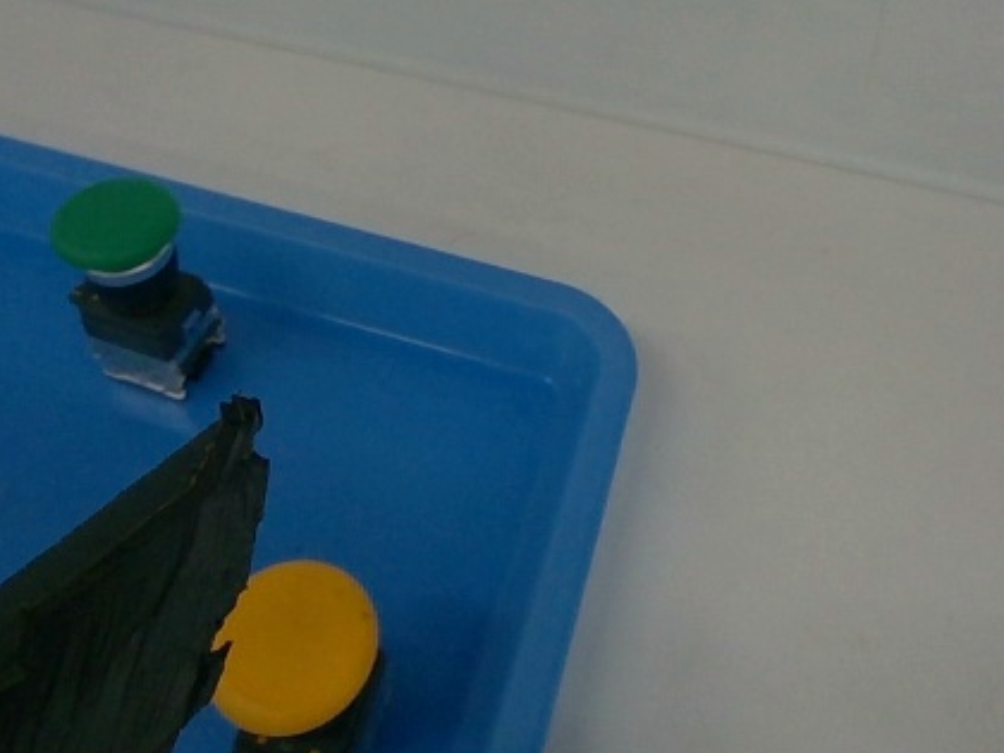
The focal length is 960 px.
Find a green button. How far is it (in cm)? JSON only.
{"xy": [113, 225], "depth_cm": 29.2}
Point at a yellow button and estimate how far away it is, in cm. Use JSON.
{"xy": [300, 629], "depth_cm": 21.7}
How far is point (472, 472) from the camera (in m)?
0.330
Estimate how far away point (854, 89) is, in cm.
46.3
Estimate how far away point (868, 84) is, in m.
0.461
